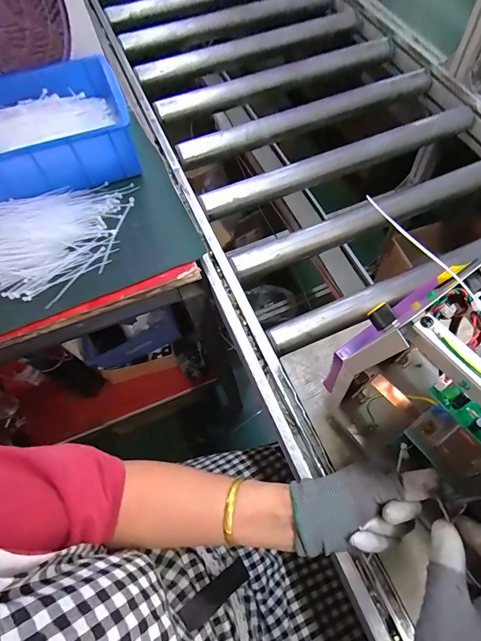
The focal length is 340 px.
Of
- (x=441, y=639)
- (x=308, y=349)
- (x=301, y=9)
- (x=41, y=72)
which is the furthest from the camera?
(x=301, y=9)

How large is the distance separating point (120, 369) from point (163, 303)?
356 mm

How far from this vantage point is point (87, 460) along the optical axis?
1.067ft

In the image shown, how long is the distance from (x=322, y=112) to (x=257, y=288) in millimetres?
504

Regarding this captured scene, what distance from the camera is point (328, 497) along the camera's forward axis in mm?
290

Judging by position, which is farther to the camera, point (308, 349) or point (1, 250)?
point (1, 250)

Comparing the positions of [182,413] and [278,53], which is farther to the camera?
[182,413]

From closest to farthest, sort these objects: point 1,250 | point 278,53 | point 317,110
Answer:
point 1,250
point 317,110
point 278,53

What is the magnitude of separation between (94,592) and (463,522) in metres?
0.274

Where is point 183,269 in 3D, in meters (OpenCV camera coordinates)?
(-0.076, -0.068, 0.516)

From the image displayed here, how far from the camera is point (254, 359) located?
463mm

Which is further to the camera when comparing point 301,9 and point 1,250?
point 301,9

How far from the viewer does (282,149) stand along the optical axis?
787mm

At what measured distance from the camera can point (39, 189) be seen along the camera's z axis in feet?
1.864

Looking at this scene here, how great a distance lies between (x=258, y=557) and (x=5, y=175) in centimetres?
64.1

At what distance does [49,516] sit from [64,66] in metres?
0.639

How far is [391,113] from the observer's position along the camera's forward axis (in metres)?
0.806

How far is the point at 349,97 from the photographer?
74.5cm

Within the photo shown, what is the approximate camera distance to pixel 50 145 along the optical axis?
50.5cm

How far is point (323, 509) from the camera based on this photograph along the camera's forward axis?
28.5cm

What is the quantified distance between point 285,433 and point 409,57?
954mm

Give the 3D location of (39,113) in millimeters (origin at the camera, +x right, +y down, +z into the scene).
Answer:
(-303, -314, 600)

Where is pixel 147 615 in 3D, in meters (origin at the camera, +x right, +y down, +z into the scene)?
(-0.066, 0.215, 0.242)
